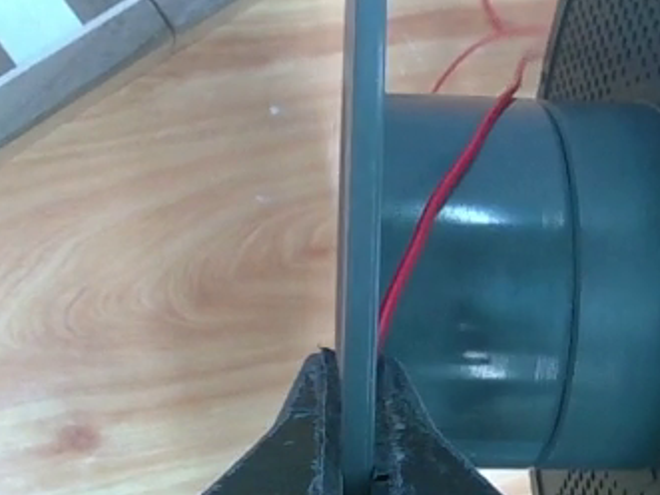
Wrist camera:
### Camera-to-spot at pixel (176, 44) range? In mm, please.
366 mm.

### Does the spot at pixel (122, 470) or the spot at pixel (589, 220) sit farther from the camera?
The spot at pixel (122, 470).

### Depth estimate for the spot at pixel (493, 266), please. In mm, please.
146 mm.

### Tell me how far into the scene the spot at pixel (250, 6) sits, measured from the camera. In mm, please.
385 mm.

